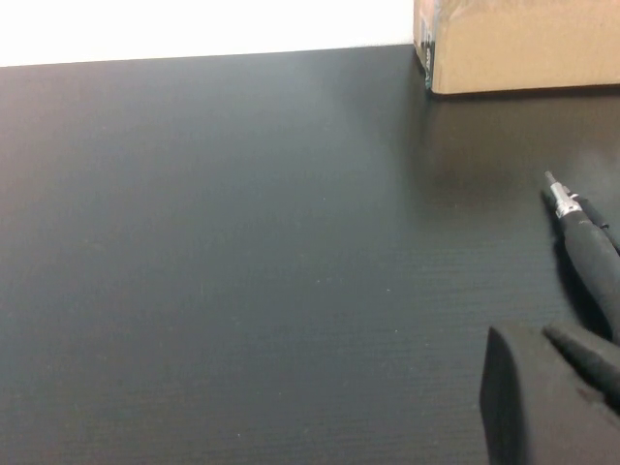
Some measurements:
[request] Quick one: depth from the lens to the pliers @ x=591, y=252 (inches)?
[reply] Close to 12.5 inches.
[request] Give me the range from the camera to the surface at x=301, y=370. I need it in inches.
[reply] 11.6 inches, roughly.
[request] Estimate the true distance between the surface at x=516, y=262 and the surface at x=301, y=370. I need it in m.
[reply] Straight line: 0.143 metres.
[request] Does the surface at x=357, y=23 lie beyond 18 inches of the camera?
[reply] yes
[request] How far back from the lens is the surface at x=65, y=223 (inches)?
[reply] That's 15.6 inches.
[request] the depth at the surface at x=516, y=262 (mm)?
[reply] It's about 342 millimetres away.
